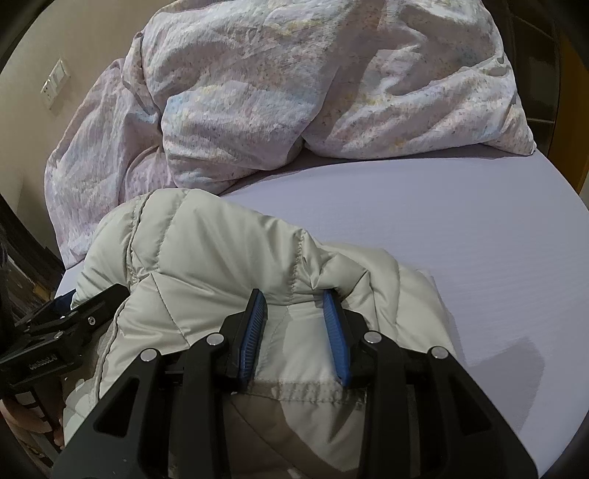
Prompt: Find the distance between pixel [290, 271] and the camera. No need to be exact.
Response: approx. 113mm

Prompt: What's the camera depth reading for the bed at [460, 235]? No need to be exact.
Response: approx. 159mm

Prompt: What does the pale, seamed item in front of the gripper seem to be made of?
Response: It seems to be made of a soft, wrinkled fabric with stitched seams.

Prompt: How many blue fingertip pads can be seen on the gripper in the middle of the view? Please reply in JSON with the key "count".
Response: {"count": 2}

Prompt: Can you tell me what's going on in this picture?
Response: A black gripper with blue-lined fingertips is reaching toward a crumpled pale cloth item on a lavender surface, with a bunched-up patterned cover behind it.

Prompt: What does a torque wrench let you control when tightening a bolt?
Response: How much turning force is applied

